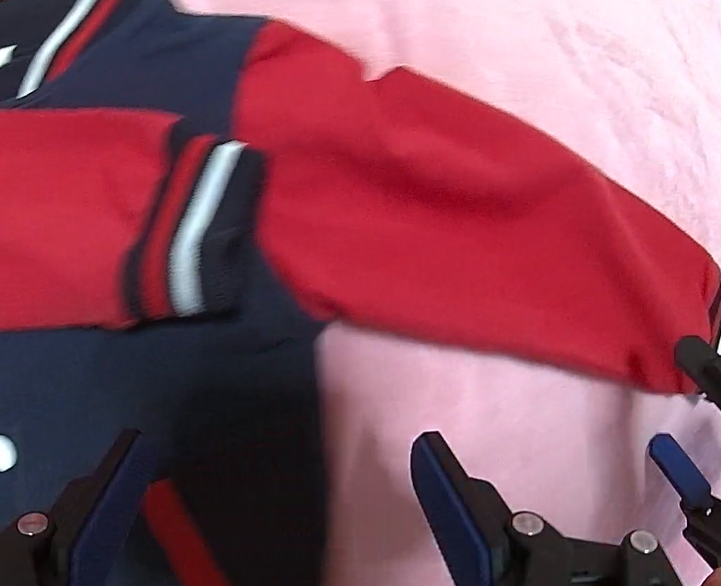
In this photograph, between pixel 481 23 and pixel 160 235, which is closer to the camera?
pixel 160 235

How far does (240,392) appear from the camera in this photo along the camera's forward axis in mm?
171

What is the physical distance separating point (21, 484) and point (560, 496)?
285mm

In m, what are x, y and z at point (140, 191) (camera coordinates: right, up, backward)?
(-0.084, 0.041, -0.152)

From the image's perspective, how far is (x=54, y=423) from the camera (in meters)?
0.148

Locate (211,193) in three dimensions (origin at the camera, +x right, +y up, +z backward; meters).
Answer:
(-0.056, 0.039, -0.156)

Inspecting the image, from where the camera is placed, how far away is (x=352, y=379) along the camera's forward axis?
18.9 cm

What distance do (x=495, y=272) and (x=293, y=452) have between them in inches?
4.88

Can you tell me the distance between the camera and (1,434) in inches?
5.56

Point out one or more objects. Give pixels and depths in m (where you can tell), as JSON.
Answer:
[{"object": "navy varsity jacket", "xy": [96, 406], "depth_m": 0.154}, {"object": "pink bed", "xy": [507, 10]}]

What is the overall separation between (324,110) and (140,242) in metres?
0.096

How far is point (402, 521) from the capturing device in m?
0.191

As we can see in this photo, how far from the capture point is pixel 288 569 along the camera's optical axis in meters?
0.169

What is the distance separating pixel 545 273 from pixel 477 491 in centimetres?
14.6

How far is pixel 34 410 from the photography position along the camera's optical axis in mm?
147

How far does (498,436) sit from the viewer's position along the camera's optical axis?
0.207 m
